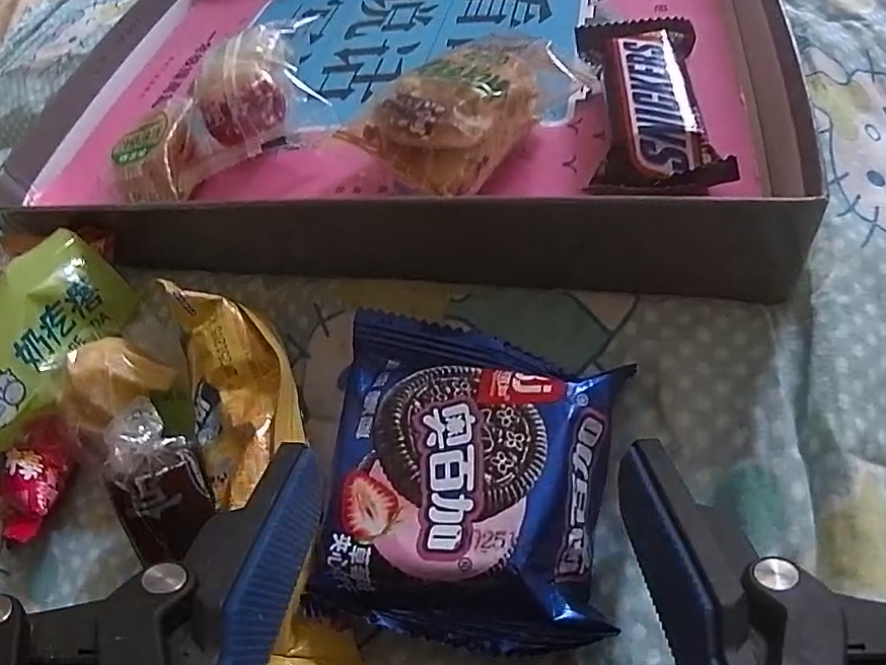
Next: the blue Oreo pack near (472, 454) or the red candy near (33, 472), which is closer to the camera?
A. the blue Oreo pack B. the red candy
A.
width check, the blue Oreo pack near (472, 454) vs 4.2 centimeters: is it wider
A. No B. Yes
B.
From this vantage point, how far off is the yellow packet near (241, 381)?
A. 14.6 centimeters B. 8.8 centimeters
A.
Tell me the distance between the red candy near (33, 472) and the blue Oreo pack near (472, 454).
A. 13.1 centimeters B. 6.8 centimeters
A.
